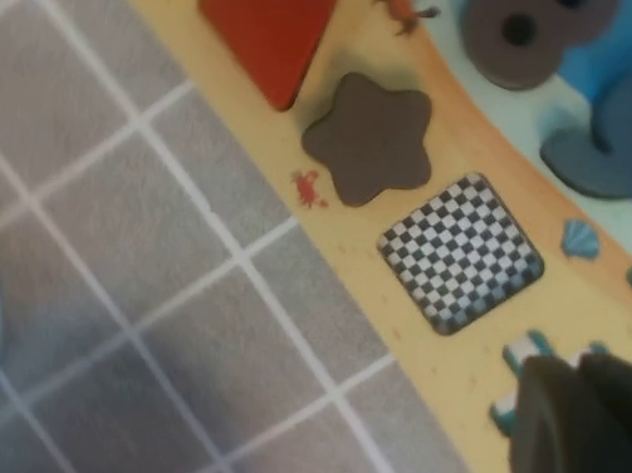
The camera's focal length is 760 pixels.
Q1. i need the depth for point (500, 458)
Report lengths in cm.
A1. 21.9

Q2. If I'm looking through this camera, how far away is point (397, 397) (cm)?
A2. 22.0

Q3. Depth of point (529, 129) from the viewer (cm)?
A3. 20.8

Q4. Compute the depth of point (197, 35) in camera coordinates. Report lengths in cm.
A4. 20.9

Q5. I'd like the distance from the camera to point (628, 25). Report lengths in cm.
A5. 20.4

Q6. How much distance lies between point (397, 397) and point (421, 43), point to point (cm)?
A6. 9.9

